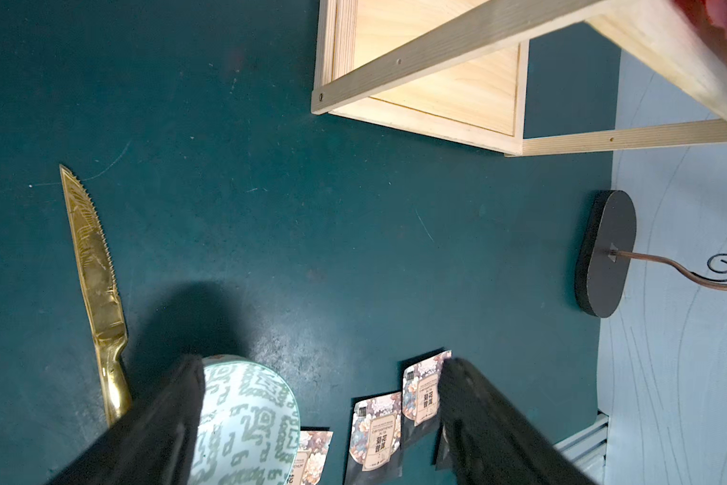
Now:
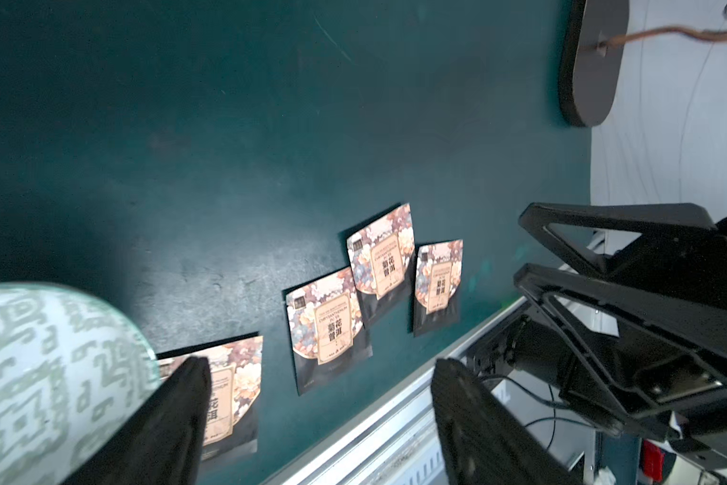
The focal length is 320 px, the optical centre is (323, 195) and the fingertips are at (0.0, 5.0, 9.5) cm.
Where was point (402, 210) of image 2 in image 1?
[445, 355]
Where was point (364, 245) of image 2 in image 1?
[414, 377]
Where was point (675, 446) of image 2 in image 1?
out of view
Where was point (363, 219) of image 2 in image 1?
[417, 355]
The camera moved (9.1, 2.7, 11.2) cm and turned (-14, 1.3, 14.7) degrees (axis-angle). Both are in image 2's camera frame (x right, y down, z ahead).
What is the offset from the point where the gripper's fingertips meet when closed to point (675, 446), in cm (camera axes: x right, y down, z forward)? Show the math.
Same point in image 1: out of view, so can't triangulate
Estimated depth: about 19.5 cm
Right of the camera: about 21.5 cm
Down from the camera: about 14.4 cm
From the fingertips = (right, down, depth) - fingertips = (21.5, 14.4, 19.5) - (0.0, 5.0, 9.5) = (21.5, 9.4, 10.0) cm
Would the fingertips close on that exact spot? no
